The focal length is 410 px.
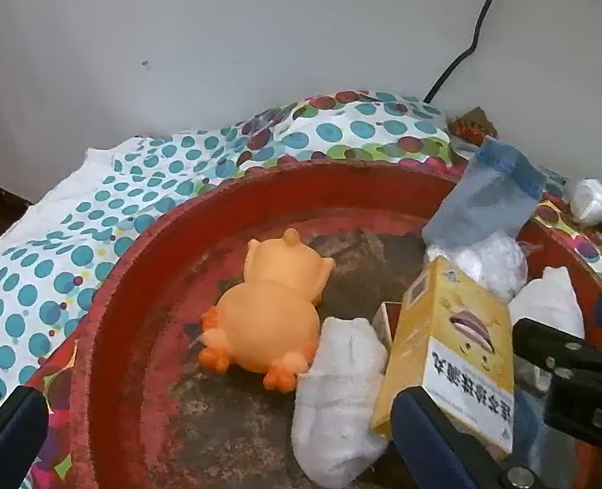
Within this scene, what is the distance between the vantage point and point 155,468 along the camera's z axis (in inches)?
6.22

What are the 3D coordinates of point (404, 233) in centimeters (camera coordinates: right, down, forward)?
(7.9, -0.9, 30.4)

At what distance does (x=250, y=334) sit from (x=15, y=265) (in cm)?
35.6

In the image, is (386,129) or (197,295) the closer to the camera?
(197,295)

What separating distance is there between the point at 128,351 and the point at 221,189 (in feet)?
0.393

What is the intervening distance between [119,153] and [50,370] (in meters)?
0.511

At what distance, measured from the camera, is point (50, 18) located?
61.1 cm

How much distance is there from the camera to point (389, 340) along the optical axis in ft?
0.607

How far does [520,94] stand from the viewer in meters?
0.405

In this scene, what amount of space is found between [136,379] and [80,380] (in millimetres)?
47

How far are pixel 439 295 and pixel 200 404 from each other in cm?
12.4

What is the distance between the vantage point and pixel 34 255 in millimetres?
388

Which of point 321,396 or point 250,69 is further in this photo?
point 250,69

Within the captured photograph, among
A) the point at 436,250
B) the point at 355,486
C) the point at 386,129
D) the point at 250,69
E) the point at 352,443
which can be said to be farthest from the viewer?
the point at 250,69

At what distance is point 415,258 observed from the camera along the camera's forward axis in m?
0.286

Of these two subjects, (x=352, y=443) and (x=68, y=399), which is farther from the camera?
(x=68, y=399)

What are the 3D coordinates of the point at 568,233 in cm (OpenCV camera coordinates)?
(26.2, -1.5, 33.6)

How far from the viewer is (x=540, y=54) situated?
1.202ft

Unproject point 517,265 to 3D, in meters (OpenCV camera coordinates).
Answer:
(0.136, 0.010, 0.229)

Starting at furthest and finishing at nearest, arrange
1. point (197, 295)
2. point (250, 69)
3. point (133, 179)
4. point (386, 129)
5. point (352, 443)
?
1. point (133, 179)
2. point (250, 69)
3. point (386, 129)
4. point (197, 295)
5. point (352, 443)

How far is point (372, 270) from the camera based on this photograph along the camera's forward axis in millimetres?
272

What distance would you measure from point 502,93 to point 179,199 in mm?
401

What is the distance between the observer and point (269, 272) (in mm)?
205
